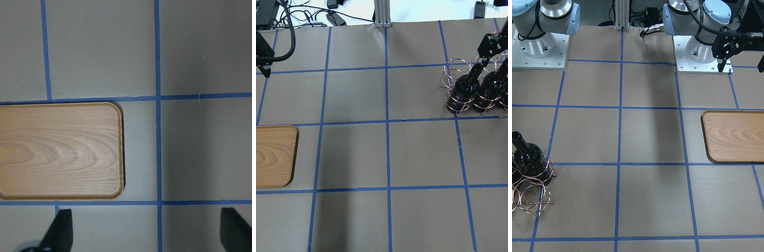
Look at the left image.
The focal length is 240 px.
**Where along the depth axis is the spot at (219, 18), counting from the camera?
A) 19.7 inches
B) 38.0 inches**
A

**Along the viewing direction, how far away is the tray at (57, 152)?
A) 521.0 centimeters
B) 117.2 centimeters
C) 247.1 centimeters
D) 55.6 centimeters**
D

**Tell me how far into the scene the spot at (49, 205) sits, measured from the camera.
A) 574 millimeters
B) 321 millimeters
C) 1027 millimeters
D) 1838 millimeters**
A

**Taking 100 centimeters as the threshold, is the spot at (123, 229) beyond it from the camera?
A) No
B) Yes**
A

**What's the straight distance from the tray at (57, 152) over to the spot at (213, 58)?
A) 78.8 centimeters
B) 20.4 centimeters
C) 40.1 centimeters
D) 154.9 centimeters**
C

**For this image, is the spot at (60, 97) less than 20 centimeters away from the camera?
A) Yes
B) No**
B

